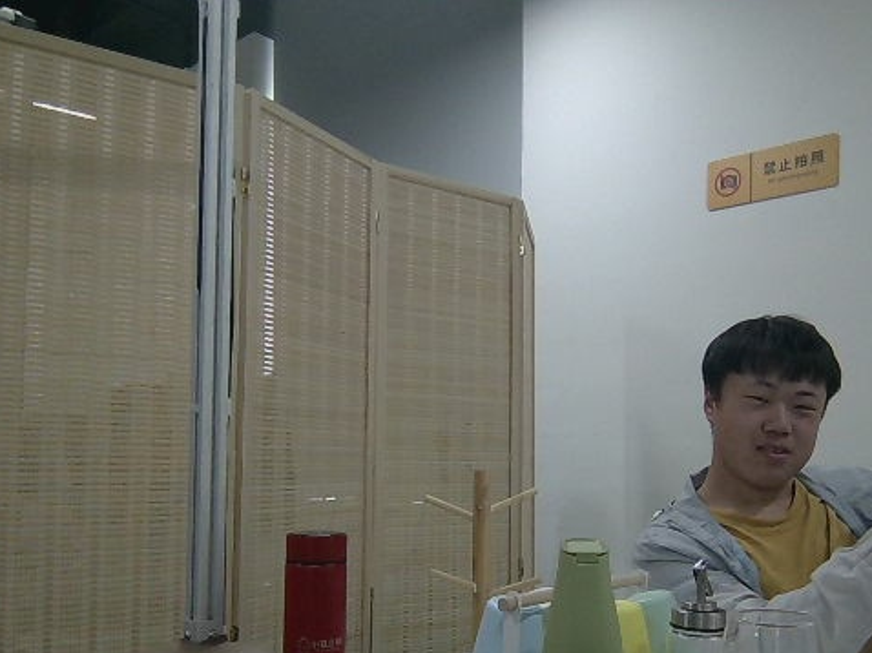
depth from camera for the wall sign @ column 799, row 166
Measure in feet. Don't use digits. -> Eight feet.
Does the wall sign @ column 799, row 166 surpass 0.2 feet in width? -> Yes.
